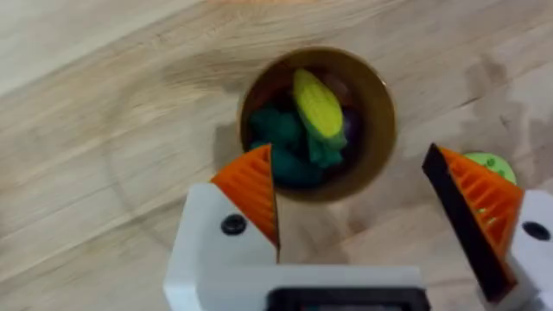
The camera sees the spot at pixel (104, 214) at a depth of 341 mm.
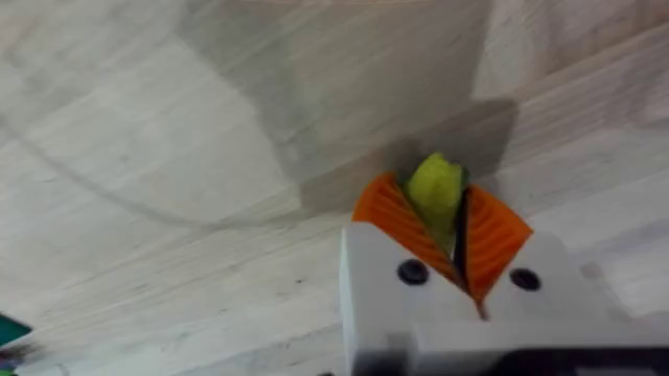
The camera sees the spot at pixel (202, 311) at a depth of 244 mm.
